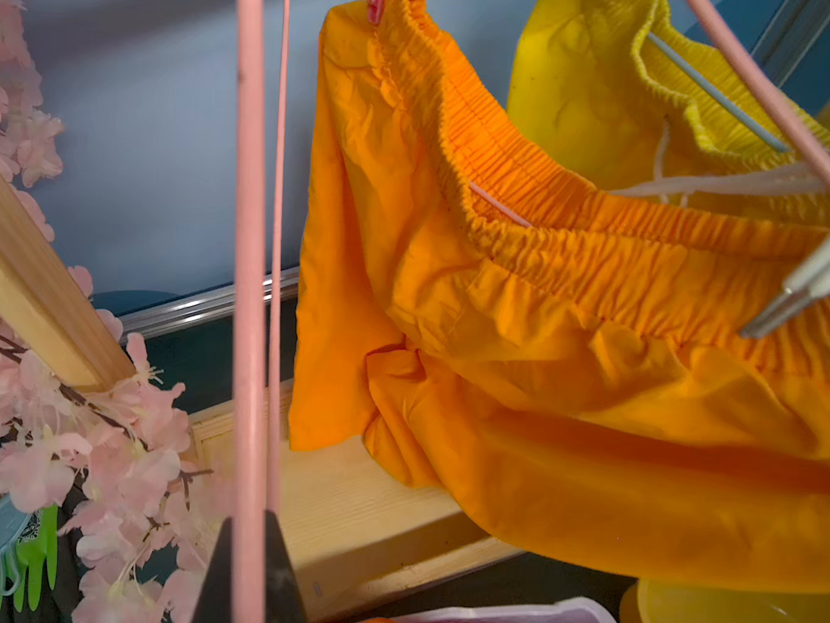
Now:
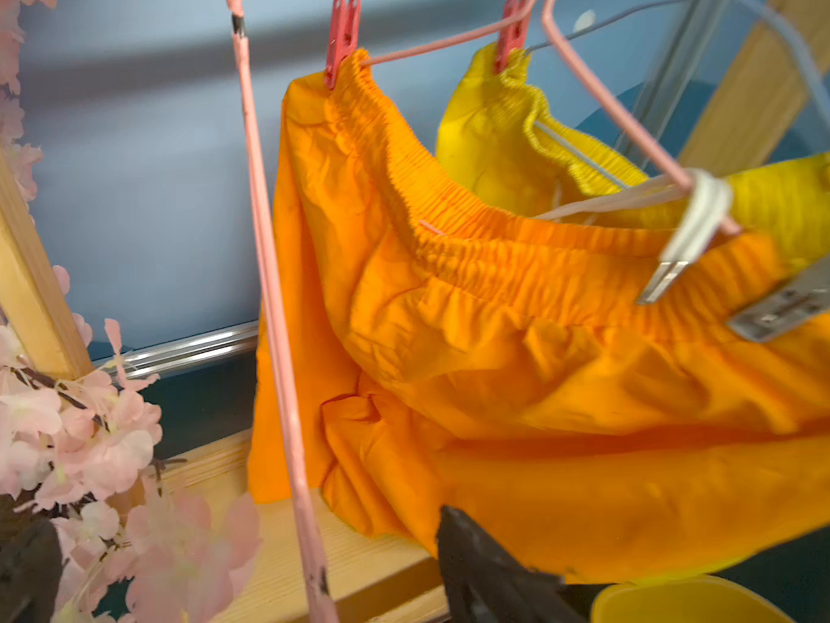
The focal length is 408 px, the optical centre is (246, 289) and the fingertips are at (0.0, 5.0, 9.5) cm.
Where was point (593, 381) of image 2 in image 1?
[669, 401]
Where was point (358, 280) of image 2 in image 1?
[402, 250]
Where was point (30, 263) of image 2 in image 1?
[42, 295]
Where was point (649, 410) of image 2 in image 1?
[737, 431]
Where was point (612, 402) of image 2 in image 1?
[690, 420]
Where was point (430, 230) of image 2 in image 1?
[486, 203]
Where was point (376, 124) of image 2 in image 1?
[428, 73]
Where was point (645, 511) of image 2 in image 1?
[711, 534]
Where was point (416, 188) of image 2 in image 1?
[475, 144]
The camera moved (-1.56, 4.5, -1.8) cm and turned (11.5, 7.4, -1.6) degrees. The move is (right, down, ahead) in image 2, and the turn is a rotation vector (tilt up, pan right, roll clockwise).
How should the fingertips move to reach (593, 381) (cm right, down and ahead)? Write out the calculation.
In image 1: (669, 401)
Lens distortion: small
Without the rotation = (669, 401) rotated by (-11.5, -7.4, 1.6) degrees = (594, 487)
Parallax in y = 487 - 381 = 106 px
Pixels from centre = 487 - 289 = 198 px
Depth = (focal length × move down - pixels from centre × move ahead) / parallax = (408 × 4.5 - 198 × (-1.8)) / 106 = (1836 - (-356.4)) / 106 = 2192.4 / 106 = 20.7 cm
Right of the camera ≈ 17.6 cm
Down from the camera ≈ 4.3 cm
Offset = (right, down, depth) - fingertips = (17.6, 4.3, 20.7) - (0.0, 5.0, 9.5) = (17.6, -0.7, 11.2) cm
Would closing now pinch that exact spot? no
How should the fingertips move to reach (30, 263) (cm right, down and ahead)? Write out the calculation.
In image 1: (42, 295)
Lens distortion: small
Without the rotation = (42, 295) rotated by (-11.5, -7.4, 1.6) degrees = (-36, 375)
Parallax in y = 375 - 263 = 112 px
Pixels from centre = 375 - 289 = 86 px
Depth = (focal length × move down - pixels from centre × move ahead) / parallax = (408 × 4.5 - 86 × (-1.8)) / 112 = (1836 - (-154.8)) / 112 = 1990.8 / 112 = 17.8 cm
Right of the camera = (x - centre x) × depth / focal length = (30 - 246) × 17.8 / 408 = -9.4 cm
Down from the camera = (y - centre y) × depth / focal length = (263 - 289) × 17.8 / 408 = -1.1 cm
Offset = (right, down, depth) - fingertips = (-9.4, -1.1, 17.8) - (0.0, 5.0, 9.5) = (-9.4, -6.1, 8.3) cm
Would closing now pinch that exact spot? no
